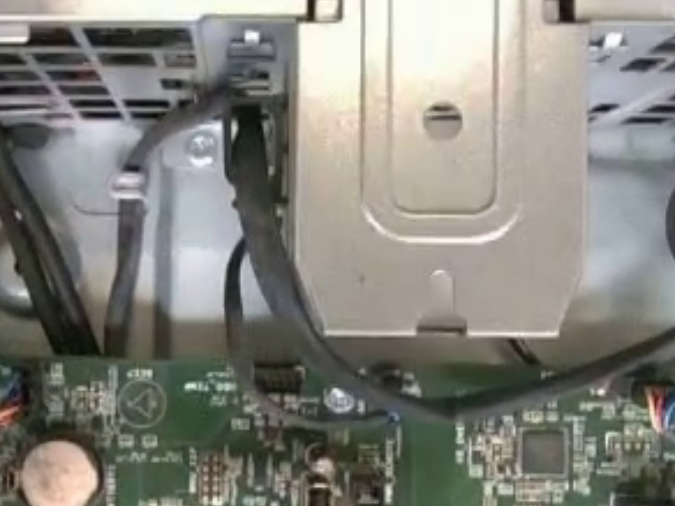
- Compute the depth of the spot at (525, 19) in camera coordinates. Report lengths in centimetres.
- It's roughly 16.0 cm from the lens.
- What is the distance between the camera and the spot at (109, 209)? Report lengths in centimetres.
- Roughly 24.8 cm.
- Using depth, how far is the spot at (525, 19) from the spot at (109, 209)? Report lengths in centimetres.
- Roughly 13.1 cm.
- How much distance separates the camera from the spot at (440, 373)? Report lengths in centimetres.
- That's 23.9 cm.
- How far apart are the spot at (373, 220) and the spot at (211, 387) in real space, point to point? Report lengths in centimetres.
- Around 9.4 cm.
